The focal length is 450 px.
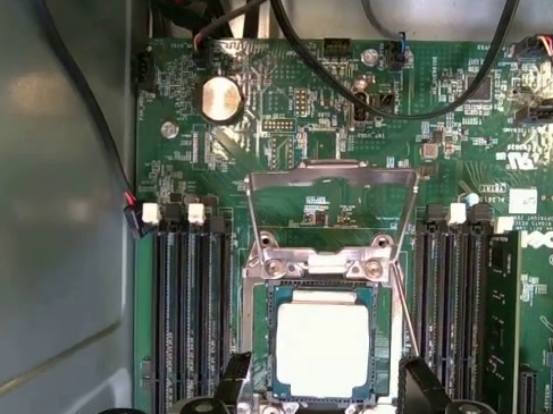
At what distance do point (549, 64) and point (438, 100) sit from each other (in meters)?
0.055

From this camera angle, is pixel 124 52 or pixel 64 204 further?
pixel 124 52

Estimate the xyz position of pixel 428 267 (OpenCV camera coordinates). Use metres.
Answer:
(0.071, 0.028, 0.206)

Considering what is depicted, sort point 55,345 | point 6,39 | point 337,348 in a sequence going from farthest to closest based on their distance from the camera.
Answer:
point 337,348
point 55,345
point 6,39

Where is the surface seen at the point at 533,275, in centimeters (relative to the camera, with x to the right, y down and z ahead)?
(12.2, 3.2, 20.7)

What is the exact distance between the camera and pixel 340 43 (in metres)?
0.211

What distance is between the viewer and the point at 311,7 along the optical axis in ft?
0.755

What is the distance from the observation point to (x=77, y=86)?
16.6 cm

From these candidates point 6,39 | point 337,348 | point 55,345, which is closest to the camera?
point 6,39

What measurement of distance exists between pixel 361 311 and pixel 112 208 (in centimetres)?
12.0

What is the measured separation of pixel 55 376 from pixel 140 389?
7.1 cm

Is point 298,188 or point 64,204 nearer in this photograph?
point 64,204

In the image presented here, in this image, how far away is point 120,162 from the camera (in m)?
0.197

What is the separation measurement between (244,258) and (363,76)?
0.102m

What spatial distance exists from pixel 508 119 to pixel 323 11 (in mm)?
105

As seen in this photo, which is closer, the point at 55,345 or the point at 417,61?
the point at 55,345

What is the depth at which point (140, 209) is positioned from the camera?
20.3 cm

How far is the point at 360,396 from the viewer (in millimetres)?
201

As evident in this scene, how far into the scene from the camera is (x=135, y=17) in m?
0.217

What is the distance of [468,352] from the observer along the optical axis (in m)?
0.202

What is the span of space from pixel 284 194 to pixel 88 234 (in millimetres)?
88

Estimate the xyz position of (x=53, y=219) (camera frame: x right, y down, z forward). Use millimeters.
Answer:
(-74, 4, 151)

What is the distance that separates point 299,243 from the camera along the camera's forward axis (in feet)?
0.697
